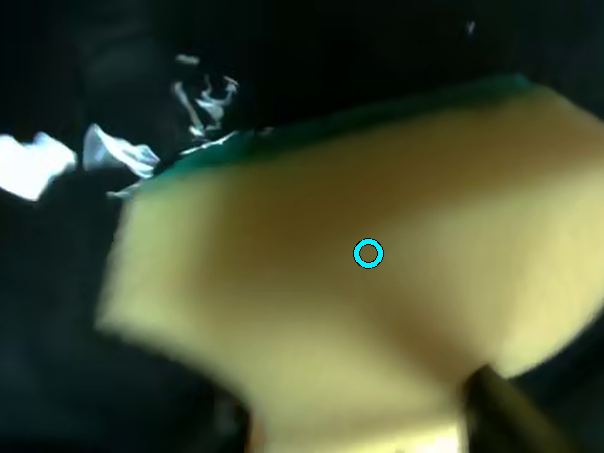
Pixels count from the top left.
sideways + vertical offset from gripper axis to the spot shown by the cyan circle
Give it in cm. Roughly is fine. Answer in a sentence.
Move the gripper 0 cm right and 4 cm up.
